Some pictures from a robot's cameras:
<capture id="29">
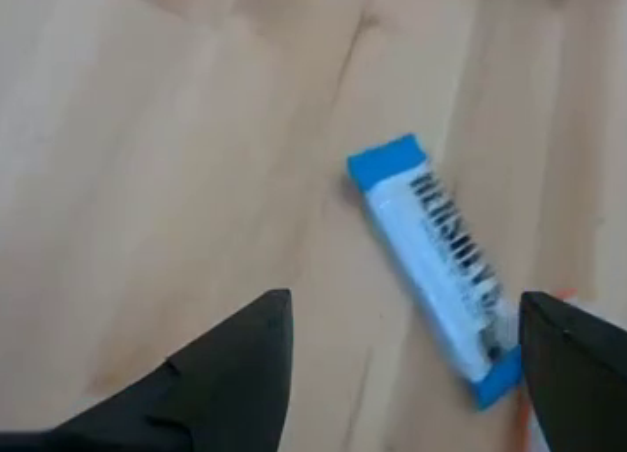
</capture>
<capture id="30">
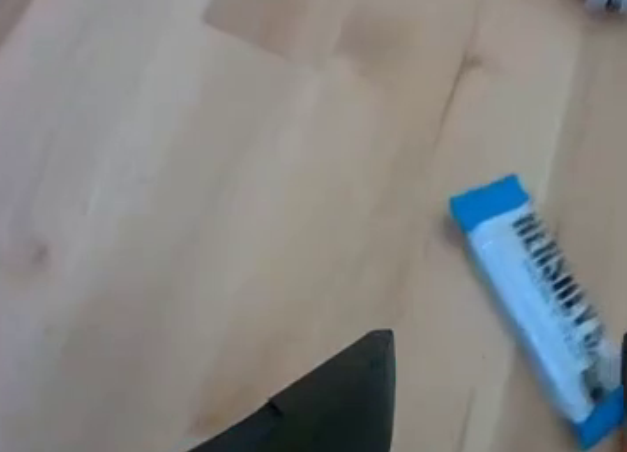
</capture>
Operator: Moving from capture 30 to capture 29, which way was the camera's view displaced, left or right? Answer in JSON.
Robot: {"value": "right"}
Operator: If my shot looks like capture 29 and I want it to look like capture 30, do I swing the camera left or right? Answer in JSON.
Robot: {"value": "left"}
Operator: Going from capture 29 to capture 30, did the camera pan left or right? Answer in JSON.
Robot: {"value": "left"}
